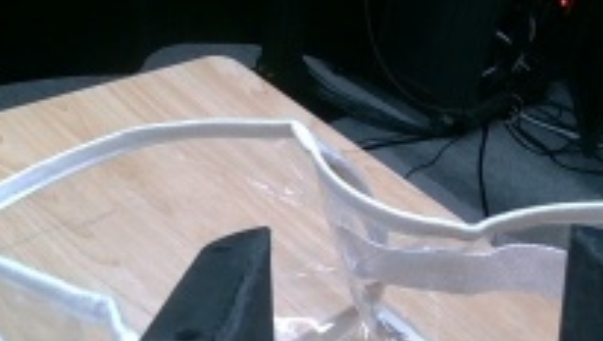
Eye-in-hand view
| the point at (63,260) compared to the point at (169,169), nearer | The point at (63,260). |
| the point at (301,219) camera range | 49.1 centimetres. |
| the point at (139,57) vs the point at (22,239) nearer | The point at (22,239). |
| the point at (557,160) depth (from camera) | 186.1 centimetres. |
